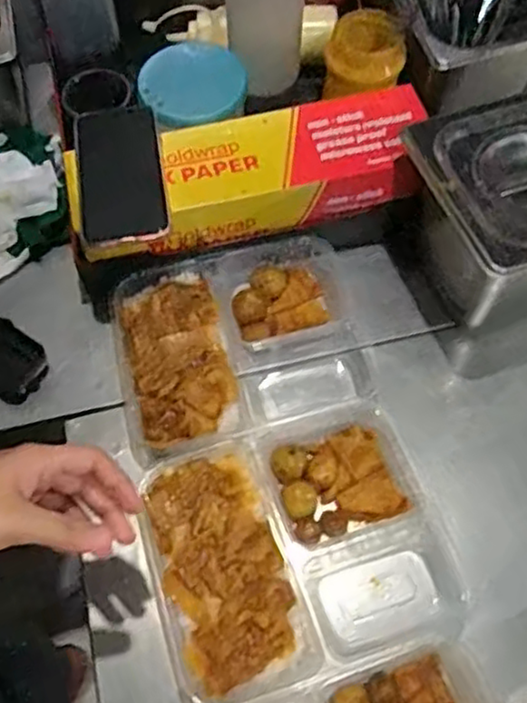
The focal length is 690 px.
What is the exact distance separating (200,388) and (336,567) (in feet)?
0.58

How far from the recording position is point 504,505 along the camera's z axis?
1.938 feet

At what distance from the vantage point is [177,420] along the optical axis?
56.6 centimetres

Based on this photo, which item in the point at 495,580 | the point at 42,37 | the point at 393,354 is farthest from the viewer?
the point at 42,37

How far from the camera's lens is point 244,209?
604 mm

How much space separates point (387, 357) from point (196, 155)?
0.25 meters

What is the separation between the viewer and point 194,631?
50.9 cm

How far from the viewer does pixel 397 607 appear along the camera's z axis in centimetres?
53.8

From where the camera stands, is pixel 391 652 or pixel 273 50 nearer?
pixel 391 652

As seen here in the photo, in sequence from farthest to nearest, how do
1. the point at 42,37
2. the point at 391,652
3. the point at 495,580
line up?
the point at 42,37 > the point at 495,580 > the point at 391,652

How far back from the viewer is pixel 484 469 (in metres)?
0.60

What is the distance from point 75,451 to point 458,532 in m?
0.34

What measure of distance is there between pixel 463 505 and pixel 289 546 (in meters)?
0.15

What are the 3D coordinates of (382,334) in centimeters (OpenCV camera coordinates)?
(11.1, -1.8, 65.4)

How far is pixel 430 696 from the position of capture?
0.50m

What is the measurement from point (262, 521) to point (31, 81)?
56.4 centimetres

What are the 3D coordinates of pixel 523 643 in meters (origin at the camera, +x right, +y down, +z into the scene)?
(0.192, 0.215, 0.541)

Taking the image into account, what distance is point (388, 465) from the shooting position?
22.48 inches

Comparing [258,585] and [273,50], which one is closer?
[258,585]

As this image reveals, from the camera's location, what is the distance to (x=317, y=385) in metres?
0.62

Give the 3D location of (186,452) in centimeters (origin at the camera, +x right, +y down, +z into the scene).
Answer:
(-6.3, 8.0, 55.7)

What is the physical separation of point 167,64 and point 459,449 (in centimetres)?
44.7

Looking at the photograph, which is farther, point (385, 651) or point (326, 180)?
point (326, 180)
